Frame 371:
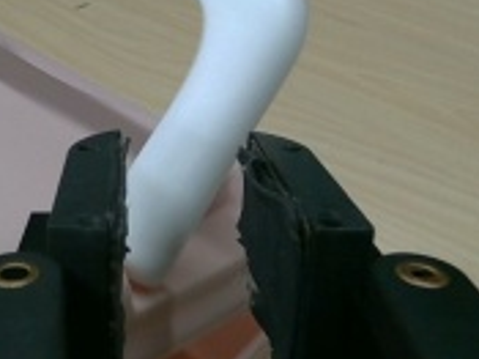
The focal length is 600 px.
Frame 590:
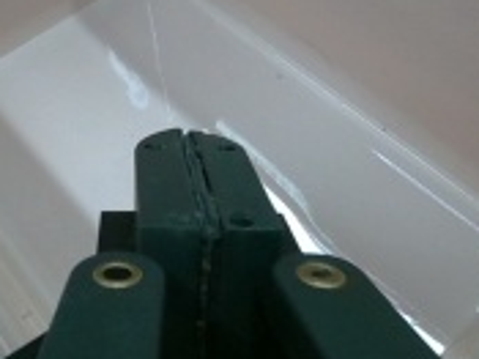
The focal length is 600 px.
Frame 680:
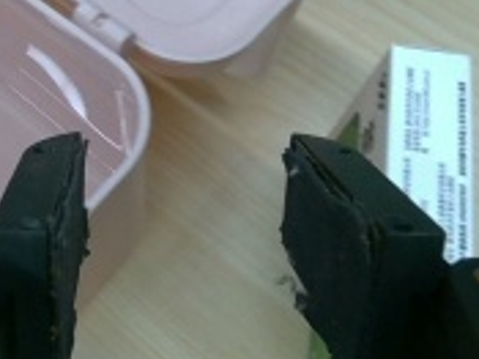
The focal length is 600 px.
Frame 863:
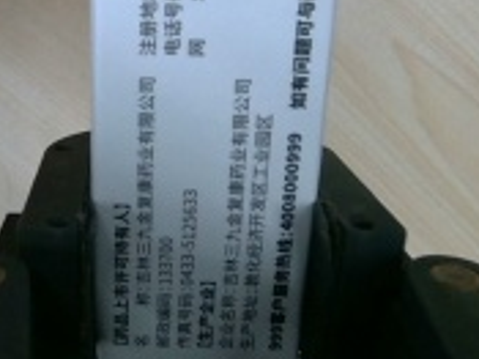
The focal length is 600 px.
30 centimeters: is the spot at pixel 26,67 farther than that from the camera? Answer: No.
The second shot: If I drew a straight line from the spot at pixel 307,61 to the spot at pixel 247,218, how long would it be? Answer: 18 centimeters.
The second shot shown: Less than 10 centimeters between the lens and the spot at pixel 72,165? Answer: No.
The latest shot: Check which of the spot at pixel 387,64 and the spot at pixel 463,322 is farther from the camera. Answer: The spot at pixel 387,64.
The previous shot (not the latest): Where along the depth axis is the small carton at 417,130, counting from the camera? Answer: 22 centimeters.
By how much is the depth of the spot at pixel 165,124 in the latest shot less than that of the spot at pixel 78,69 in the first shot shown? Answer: 41 centimeters.
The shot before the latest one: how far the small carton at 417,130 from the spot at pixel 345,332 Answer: 15 centimeters.
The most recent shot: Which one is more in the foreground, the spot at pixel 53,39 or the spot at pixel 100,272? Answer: The spot at pixel 100,272.
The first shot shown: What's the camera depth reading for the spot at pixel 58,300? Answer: 6 centimeters.
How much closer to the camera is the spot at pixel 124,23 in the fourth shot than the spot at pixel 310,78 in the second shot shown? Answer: 18 centimeters.
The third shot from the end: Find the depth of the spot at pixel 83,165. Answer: 23 centimeters.
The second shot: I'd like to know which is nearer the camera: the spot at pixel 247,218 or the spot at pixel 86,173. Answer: The spot at pixel 247,218.
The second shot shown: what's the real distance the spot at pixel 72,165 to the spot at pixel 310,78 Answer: 10 centimeters.
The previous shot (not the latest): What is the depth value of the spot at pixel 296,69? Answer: 33 centimeters.
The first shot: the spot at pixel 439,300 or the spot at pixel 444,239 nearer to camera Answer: The spot at pixel 439,300.
